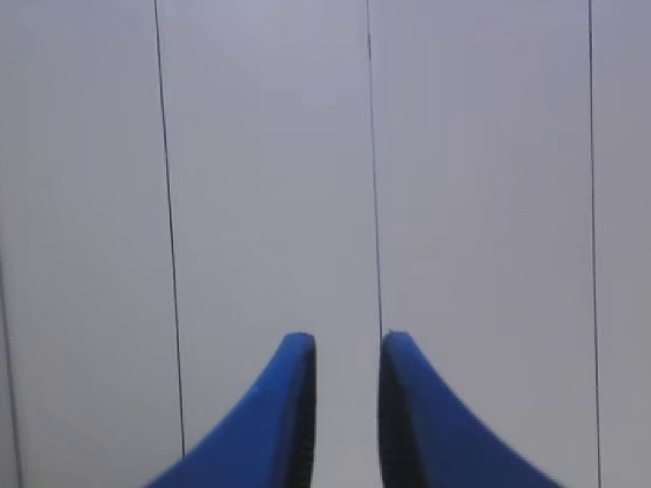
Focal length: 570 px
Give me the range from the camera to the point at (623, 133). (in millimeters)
990
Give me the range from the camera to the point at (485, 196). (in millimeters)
1016
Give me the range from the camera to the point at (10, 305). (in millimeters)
1112
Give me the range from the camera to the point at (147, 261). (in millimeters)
1083
